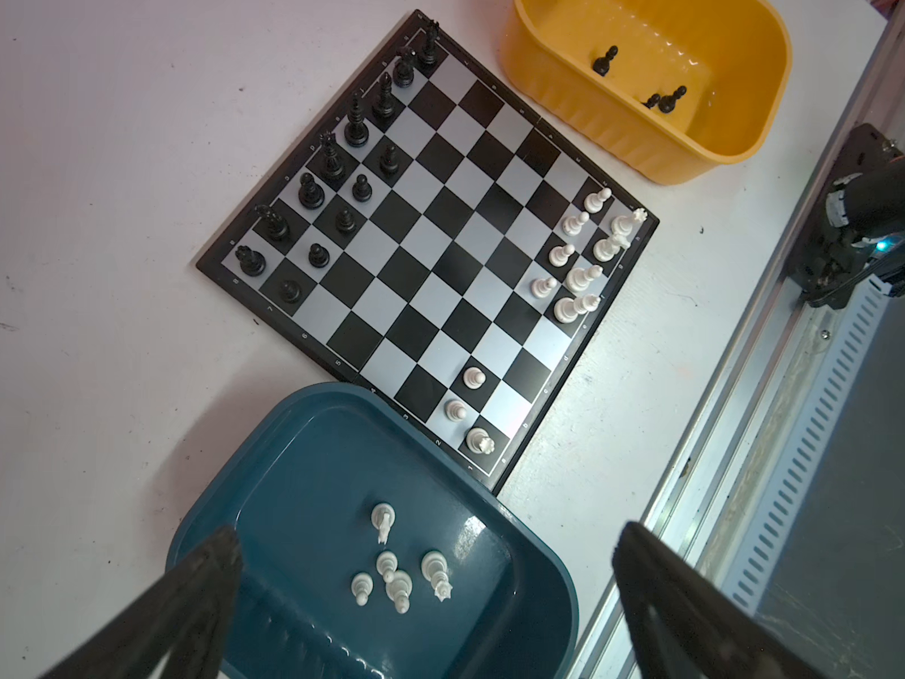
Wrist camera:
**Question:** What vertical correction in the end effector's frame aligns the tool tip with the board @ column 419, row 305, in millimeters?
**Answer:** down: 31 mm

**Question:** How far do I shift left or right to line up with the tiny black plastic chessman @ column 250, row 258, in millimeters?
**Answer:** left: 121 mm

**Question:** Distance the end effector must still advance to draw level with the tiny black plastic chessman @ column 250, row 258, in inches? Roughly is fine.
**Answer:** 8 in

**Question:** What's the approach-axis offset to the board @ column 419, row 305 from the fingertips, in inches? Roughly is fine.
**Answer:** 9 in

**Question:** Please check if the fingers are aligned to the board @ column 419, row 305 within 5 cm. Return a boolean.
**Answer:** true

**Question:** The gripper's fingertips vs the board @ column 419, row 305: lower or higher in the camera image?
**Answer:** lower

